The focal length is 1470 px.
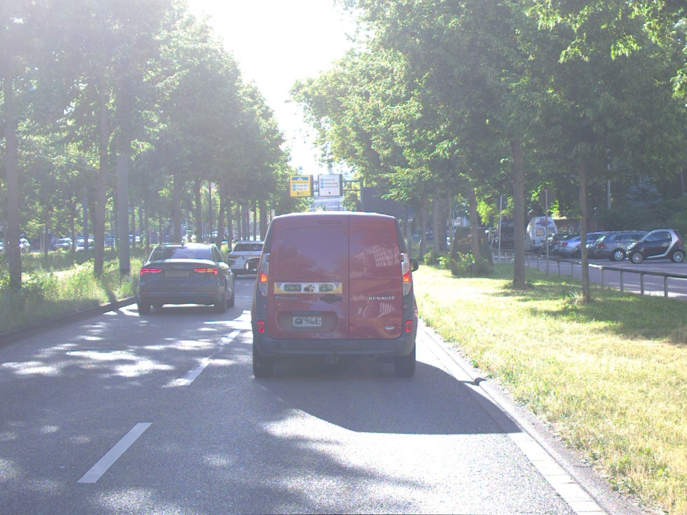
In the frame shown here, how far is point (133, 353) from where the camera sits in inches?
732

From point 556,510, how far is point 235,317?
1919cm

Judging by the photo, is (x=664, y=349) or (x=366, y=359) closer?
(x=366, y=359)

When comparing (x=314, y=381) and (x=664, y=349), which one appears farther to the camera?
(x=664, y=349)

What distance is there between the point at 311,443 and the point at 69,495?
255 centimetres

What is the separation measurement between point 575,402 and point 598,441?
220 cm

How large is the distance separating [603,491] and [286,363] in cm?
678

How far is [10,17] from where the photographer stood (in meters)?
26.3

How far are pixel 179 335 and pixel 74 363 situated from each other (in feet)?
16.1

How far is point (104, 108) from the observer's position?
39.9m

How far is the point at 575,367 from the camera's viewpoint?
50.5 ft

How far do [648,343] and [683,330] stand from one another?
8.92ft

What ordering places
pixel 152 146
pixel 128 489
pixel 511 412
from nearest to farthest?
pixel 128 489
pixel 511 412
pixel 152 146

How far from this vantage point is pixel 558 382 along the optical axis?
553 inches

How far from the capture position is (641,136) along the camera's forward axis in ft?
89.5

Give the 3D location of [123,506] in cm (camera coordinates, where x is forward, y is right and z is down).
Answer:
(833, -125, 140)

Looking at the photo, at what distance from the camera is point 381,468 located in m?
9.66

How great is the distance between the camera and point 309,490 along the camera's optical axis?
8.79 meters

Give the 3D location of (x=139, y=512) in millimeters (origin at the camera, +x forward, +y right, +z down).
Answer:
(8122, -1125, 1394)

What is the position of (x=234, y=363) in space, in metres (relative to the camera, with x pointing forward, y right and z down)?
(17.38, -1.29, 1.25)

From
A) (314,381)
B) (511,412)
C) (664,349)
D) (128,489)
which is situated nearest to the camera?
(128,489)

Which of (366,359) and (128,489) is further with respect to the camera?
(366,359)

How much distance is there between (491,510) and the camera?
831cm
